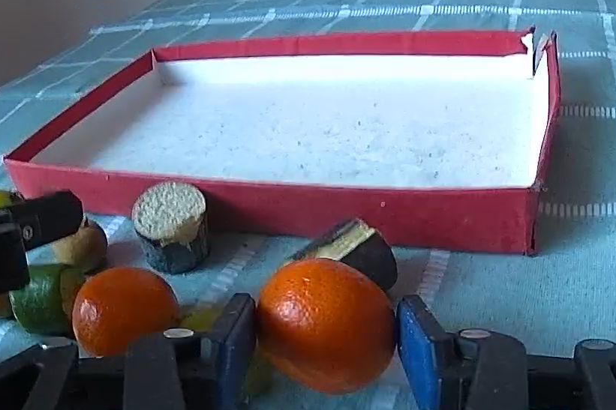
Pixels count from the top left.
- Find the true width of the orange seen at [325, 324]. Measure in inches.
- 1.4 in.
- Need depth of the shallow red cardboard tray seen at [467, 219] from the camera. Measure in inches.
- 8.8 in.
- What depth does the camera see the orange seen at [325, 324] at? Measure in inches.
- 4.9 in.
